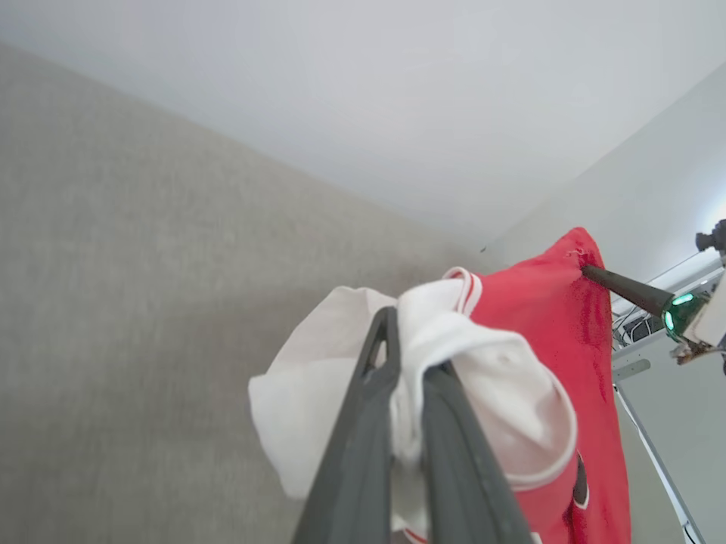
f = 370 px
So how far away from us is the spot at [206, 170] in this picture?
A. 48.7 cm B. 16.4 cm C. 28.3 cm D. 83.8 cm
C.
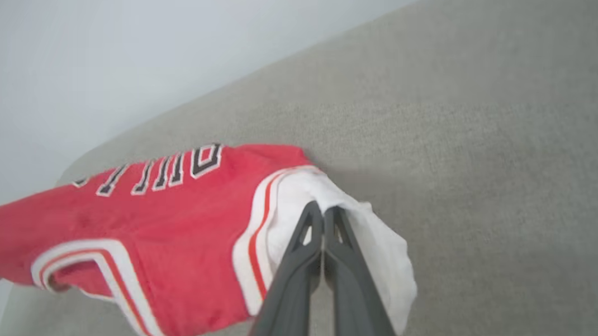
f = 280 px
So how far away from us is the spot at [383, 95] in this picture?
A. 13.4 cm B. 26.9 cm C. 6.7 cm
B.
